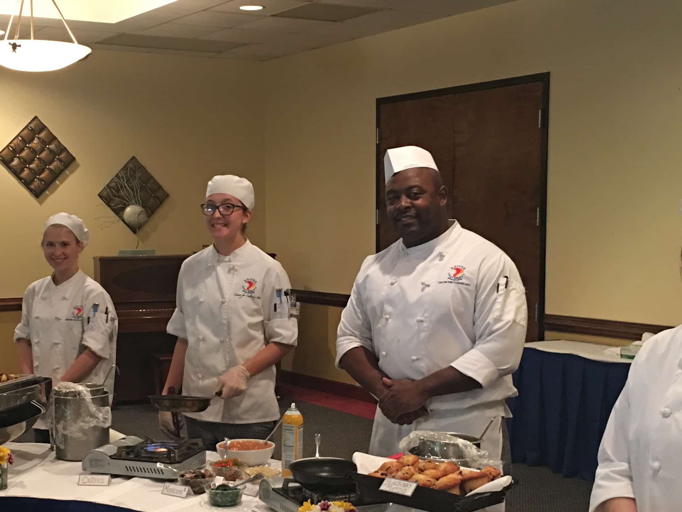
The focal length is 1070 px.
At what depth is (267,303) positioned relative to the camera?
3823 mm

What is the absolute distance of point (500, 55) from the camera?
6.99 metres

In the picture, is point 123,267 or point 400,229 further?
point 123,267

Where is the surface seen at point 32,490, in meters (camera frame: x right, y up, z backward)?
(-0.81, -0.62, -2.74)

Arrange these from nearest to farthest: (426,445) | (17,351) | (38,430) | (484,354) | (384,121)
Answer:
(426,445)
(484,354)
(38,430)
(17,351)
(384,121)

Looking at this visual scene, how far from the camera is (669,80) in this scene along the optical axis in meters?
5.96

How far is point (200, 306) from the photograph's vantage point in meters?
3.90

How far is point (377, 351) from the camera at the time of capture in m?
3.18

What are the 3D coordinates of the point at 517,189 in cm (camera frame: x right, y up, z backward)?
(111, 42, -690)

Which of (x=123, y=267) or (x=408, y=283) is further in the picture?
(x=123, y=267)

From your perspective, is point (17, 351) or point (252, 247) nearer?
point (252, 247)

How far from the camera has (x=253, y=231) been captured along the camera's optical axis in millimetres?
9412

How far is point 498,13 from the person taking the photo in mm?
6984

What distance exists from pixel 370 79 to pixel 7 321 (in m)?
3.30

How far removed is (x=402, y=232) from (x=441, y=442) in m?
0.93

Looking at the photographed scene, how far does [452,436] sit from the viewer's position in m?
2.37

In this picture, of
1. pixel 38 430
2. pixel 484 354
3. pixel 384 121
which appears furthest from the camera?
pixel 384 121

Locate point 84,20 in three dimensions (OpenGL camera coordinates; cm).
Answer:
(-171, 157, -716)

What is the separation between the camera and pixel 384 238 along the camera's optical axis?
26.3 ft

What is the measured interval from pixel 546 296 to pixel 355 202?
2.10 meters

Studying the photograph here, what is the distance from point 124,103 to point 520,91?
3.32 metres

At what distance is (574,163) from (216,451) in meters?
4.05

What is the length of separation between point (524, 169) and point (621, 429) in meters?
4.99
